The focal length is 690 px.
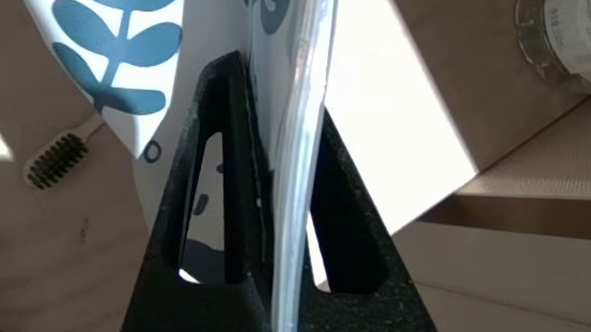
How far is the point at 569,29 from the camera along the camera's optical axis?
310 millimetres

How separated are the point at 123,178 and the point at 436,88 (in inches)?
5.84

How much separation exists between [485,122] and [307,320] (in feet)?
0.886

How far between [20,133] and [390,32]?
165 mm

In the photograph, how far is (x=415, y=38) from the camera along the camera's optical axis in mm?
317

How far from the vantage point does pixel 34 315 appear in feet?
0.828

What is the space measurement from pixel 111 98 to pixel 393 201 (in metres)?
0.171

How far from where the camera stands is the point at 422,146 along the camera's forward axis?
12.51 inches

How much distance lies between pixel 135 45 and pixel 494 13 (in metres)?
0.226

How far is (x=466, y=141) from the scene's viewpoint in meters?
0.328

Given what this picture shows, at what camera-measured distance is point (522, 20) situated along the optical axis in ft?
1.104

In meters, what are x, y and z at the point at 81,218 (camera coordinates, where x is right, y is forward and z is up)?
(-0.080, 0.253, -0.020)

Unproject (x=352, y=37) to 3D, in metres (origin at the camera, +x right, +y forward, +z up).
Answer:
(0.024, 0.304, 0.056)

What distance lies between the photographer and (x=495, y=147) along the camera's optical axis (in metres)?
0.335

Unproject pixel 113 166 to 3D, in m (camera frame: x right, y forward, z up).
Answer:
(-0.069, 0.258, 0.000)

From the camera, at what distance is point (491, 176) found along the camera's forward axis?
0.324 metres

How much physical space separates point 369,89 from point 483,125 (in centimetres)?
6.1

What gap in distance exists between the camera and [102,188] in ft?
0.840
